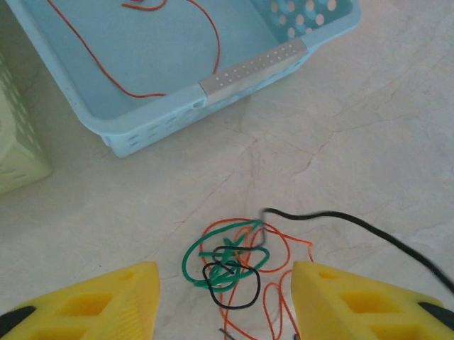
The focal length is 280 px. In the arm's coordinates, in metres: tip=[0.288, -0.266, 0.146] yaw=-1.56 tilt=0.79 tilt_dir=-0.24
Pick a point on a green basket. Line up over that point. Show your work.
Green basket: pixel (24, 163)
Where the gripper would land: (183, 266)
Error right in the image ≈ -0.099 m
Error up in the image ≈ 0.058 m
Image right, in the arm's axes = (cos(yaw), sin(yaw)) = (cos(-1.56), sin(-1.56)) = (0.011, -1.000)
Image up, in the arm's axes = (-sin(yaw), cos(yaw)) = (1.000, 0.011)
Move = error right · image right + error up · image up = -0.099 · (0.011, -1.000) + 0.058 · (1.000, 0.011) = (0.057, 0.100) m
Goal = tip + move = (0.288, -0.266) + (0.057, 0.100) = (0.345, -0.166) m
Length of the move = √(0.057² + 0.100²) = 0.115 m
Already lined up (within 0.02 m)? 0.115 ≥ 0.02, so no
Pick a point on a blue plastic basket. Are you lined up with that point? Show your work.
Blue plastic basket: pixel (163, 49)
Where the gripper would land: (183, 266)
Error right in the image ≈ -0.026 m
Error up in the image ≈ 0.182 m
Image right, in the arm's axes = (cos(yaw), sin(yaw)) = (cos(-1.56), sin(-1.56)) = (0.011, -1.000)
Image up, in the arm's axes = (-sin(yaw), cos(yaw)) = (1.000, 0.011)
Move = error right · image right + error up · image up = -0.026 · (0.011, -1.000) + 0.182 · (1.000, 0.011) = (0.182, 0.028) m
Goal = tip + move = (0.288, -0.266) + (0.182, 0.028) = (0.470, -0.238) m
Length of the move = √(0.182² + 0.028²) = 0.184 m
Lined up (within 0.02 m)? 0.184 ≥ 0.02, so no
